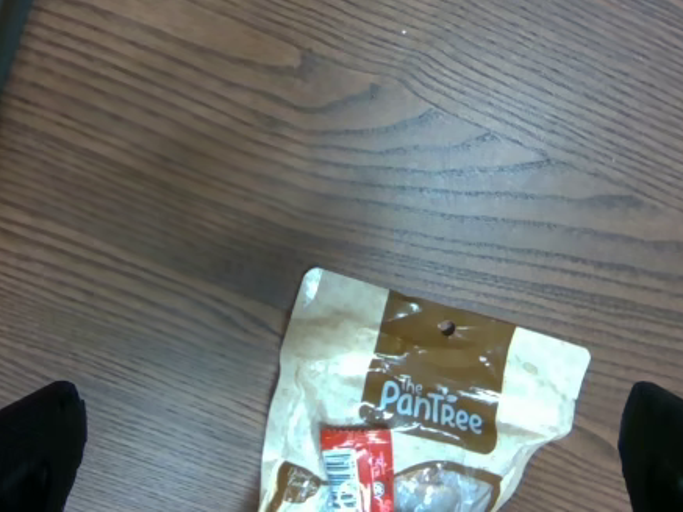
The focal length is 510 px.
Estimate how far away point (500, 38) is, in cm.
24.3
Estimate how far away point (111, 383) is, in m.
0.261
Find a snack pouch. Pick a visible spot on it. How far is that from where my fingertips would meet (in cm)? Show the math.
Where the fingertips would meet: at (340, 411), depth: about 9.5 cm
Snack pouch: at (418, 378), depth: about 25.0 cm
Ahead = object depth - fingertip depth = 25.0 - 9.5 = 15.5 cm
Right of the fingertips: about 3.7 cm
Down from the fingertips: about 3.8 cm
Total distance = sqrt(ahead^2 + right^2 + down^2) = sqrt(15.5^2 + 3.7^2 + 3.8^2) = 16.4 cm
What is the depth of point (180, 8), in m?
0.234
